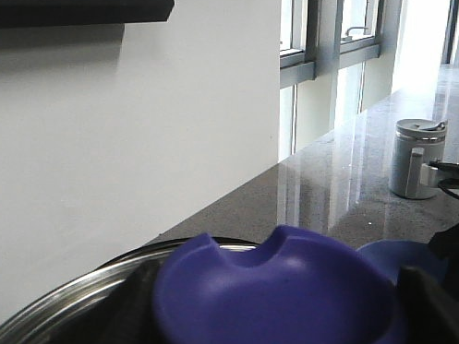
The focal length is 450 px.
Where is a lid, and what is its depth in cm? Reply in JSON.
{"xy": [410, 127], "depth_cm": 78.2}
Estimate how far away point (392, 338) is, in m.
0.094
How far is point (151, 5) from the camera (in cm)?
47.1
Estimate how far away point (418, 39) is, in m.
2.363
